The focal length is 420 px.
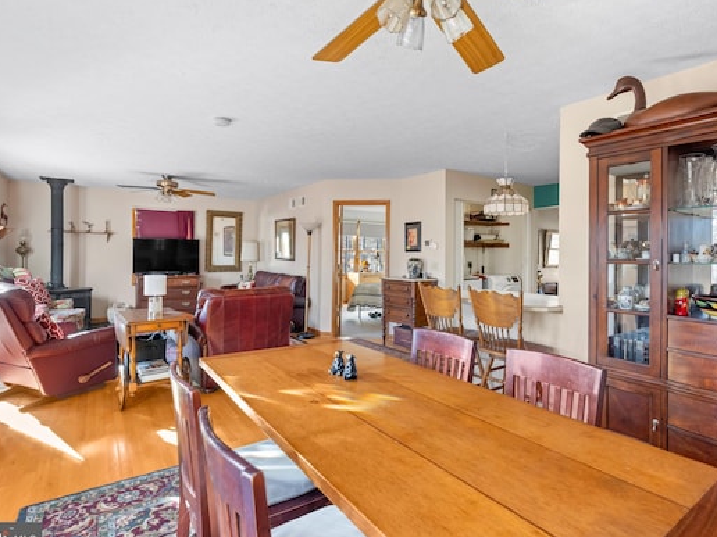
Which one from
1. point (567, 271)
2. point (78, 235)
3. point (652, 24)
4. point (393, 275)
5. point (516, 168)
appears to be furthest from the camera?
point (78, 235)

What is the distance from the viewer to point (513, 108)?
10.3ft

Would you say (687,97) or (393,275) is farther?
(393,275)

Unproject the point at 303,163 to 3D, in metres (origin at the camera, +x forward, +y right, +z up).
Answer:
(5.23, -0.66, 1.31)

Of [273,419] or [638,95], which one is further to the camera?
[638,95]

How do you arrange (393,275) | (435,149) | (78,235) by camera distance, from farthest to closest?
(78,235) → (393,275) → (435,149)

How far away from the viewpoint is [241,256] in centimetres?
853

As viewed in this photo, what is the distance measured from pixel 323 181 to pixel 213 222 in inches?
121

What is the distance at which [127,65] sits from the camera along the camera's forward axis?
2.62 meters

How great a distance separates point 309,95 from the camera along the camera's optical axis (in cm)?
301

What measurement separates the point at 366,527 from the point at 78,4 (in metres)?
2.42

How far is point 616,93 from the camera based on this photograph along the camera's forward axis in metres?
2.28

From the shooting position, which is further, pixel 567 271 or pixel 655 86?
pixel 567 271

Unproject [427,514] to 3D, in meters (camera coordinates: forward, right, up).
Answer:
(0.83, 0.14, -0.48)

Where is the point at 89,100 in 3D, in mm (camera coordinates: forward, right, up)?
(3233, -1963, 1241)

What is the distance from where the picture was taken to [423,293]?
145 inches

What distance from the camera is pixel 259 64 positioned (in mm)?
2547

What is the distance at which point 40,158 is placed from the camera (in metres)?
5.23

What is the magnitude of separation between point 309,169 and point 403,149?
1644 millimetres

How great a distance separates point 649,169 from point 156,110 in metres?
3.47

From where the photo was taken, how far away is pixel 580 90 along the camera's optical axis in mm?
2738

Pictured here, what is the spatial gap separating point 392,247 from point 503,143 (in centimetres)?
252

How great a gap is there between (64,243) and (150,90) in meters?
5.46
